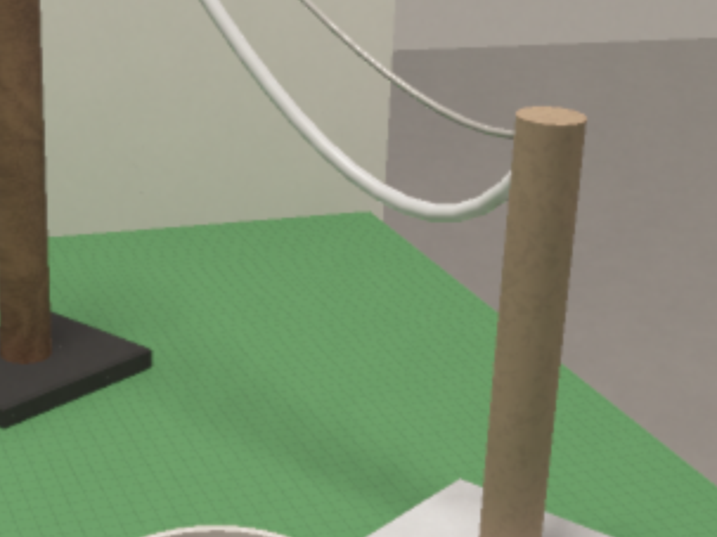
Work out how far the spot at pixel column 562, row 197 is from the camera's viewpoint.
about 655 millimeters
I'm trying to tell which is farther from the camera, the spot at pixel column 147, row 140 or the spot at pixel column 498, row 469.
the spot at pixel column 147, row 140
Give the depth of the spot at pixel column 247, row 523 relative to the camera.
about 768 millimeters
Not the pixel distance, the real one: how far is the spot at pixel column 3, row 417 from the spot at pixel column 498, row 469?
about 295 millimeters
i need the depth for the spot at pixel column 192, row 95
about 1158 millimeters
